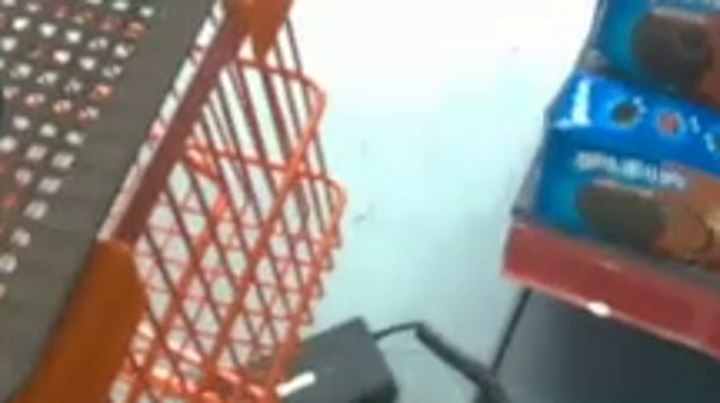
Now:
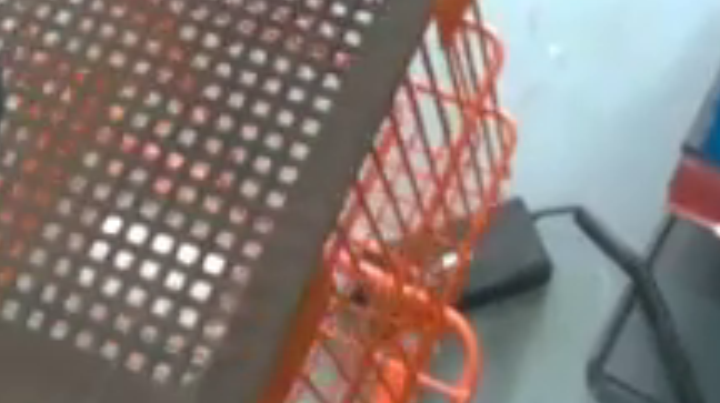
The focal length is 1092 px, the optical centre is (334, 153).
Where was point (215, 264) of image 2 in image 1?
[10, 273]
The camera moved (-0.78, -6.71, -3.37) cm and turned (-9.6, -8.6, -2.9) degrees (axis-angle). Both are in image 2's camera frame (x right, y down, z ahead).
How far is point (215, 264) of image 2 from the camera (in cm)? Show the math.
In image 1: (10, 273)
Lens distortion: small
Corrected for the turn = (10, 273) rotated by (9.6, 8.6, 2.9) degrees = (182, 76)
Parallax in y = 76 - 264 = -188 px
Pixels from centre = 76 - 153 = -77 px
Depth = (focal length * move down - pixels from centre * move ahead) / parallax = (1092 * (-6.71) - (-77) * (-3.37)) / (-188) = (-7327.32 - 259.49) / (-188) = -7586.81 / (-188) = 40.4 cm
